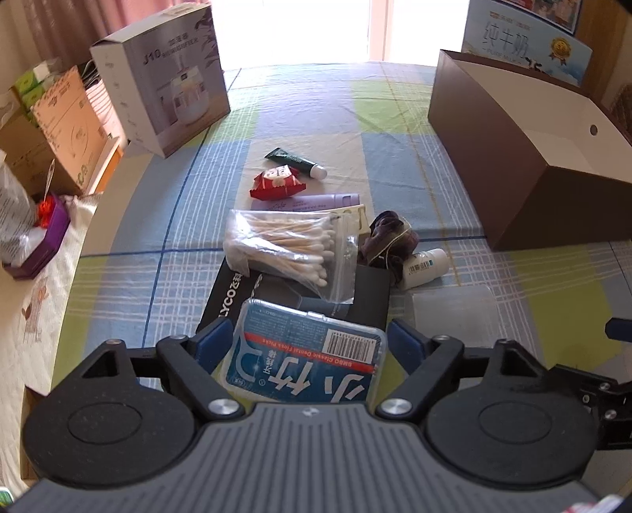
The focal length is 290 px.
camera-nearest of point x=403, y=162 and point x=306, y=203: point x=306, y=203
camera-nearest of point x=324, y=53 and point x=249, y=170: point x=249, y=170
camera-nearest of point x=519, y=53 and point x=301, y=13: point x=519, y=53
